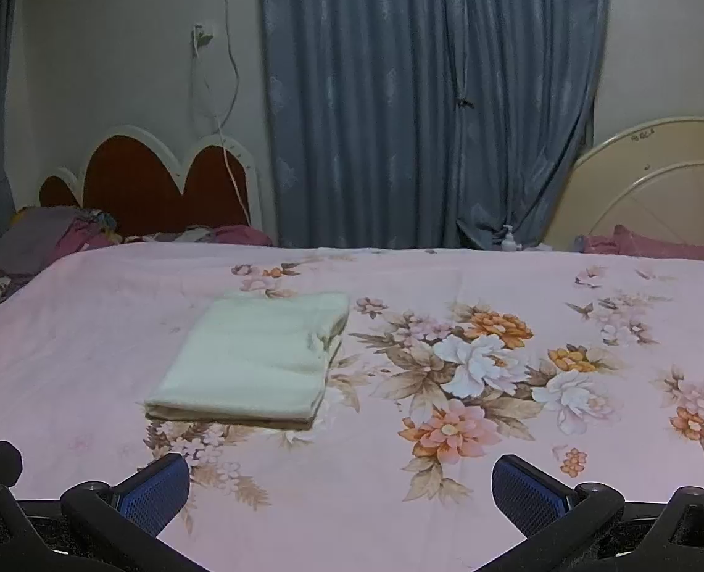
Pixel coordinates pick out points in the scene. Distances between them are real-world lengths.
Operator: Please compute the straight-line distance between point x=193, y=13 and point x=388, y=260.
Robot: Approximately 1722 millimetres.
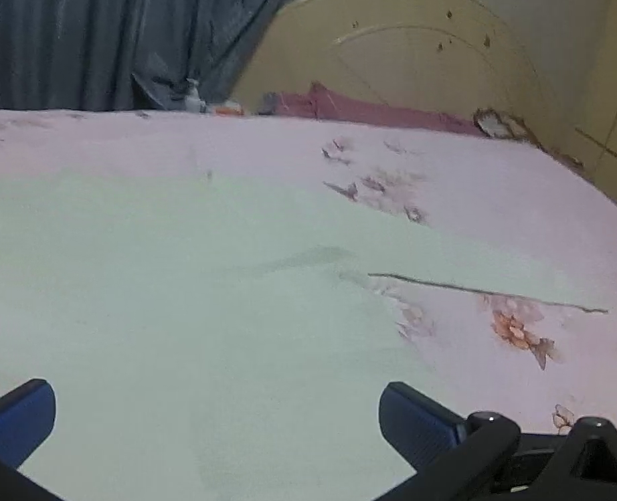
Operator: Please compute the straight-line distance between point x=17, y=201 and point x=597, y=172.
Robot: Approximately 2862 millimetres.
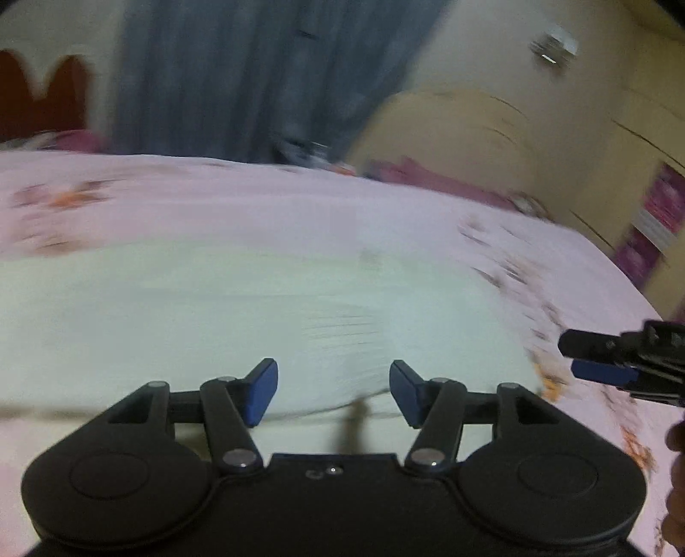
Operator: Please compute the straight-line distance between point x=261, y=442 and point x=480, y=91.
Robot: Approximately 1861 millimetres.
